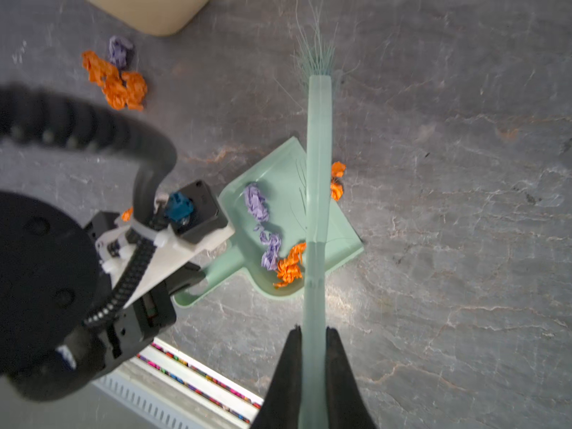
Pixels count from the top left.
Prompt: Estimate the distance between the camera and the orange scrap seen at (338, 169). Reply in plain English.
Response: From where the picture was taken, the orange scrap seen at (338, 169) is about 27.0 cm away.

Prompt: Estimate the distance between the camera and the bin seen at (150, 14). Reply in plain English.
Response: From where the picture was taken, the bin seen at (150, 14) is about 27.0 cm away.

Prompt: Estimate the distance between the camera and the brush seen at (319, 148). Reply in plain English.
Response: From where the picture was taken, the brush seen at (319, 148) is about 9.5 cm away.

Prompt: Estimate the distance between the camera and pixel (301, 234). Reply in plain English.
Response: From where the picture was taken, pixel (301, 234) is about 29.4 cm away.

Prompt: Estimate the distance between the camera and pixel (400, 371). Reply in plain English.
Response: From where the picture was taken, pixel (400, 371) is about 28.2 cm away.

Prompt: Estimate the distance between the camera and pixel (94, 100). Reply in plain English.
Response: From where the picture was taken, pixel (94, 100) is about 36.0 cm away.

